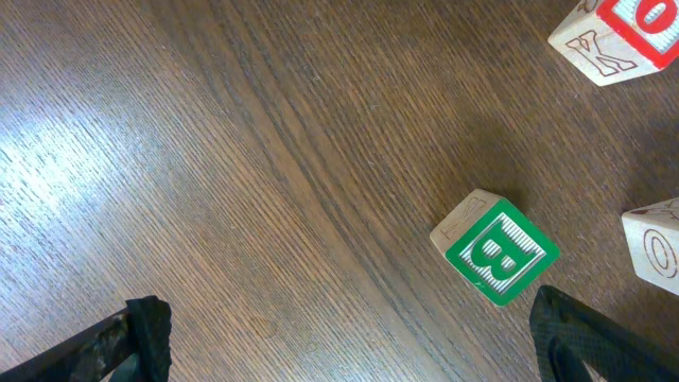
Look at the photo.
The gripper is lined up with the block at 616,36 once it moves 11.8 cm right and 6.8 cm up.
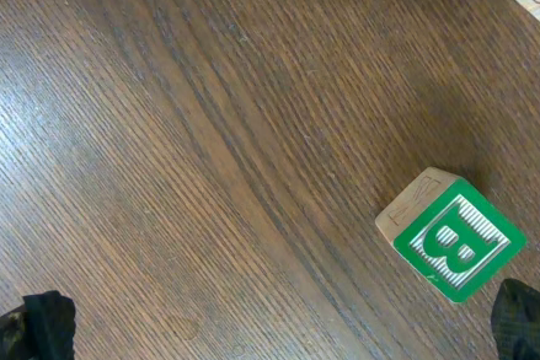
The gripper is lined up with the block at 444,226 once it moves 5.4 cm right and 0.3 cm up.
